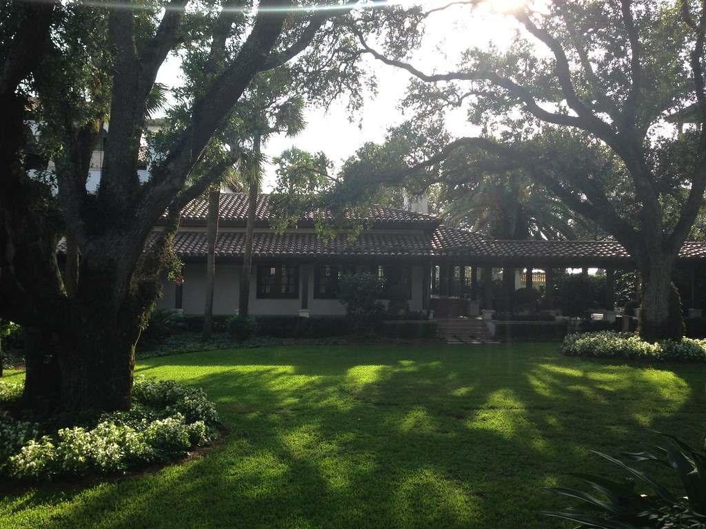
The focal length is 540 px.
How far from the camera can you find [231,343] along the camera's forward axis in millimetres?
18328

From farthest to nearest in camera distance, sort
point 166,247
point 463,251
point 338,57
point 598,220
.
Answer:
point 463,251, point 598,220, point 338,57, point 166,247

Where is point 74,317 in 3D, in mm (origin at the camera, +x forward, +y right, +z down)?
(6664, -3443, 661)

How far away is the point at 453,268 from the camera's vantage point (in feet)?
99.7

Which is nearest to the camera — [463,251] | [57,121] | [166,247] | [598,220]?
[57,121]

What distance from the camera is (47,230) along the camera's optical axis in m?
6.71

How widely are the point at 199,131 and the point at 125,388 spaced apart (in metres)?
3.53

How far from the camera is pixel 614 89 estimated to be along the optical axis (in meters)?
15.0

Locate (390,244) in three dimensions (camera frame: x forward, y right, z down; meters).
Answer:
(21.78, 1.52, -0.79)

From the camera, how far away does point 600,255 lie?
851 inches

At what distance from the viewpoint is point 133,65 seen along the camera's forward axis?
24.3 ft

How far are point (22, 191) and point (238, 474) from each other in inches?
162

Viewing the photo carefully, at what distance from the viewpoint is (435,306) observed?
25375 millimetres

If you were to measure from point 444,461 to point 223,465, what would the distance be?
2.41m

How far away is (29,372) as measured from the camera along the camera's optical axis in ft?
24.4

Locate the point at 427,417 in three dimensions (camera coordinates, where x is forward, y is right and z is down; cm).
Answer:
(796, 111, 226)

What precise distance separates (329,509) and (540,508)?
1.84m

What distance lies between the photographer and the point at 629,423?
7.62 meters

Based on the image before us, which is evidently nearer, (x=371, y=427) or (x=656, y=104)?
(x=371, y=427)

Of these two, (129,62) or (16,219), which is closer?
(16,219)

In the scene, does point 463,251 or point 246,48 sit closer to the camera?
point 246,48

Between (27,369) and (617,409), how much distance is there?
887 centimetres

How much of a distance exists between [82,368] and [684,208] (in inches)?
624
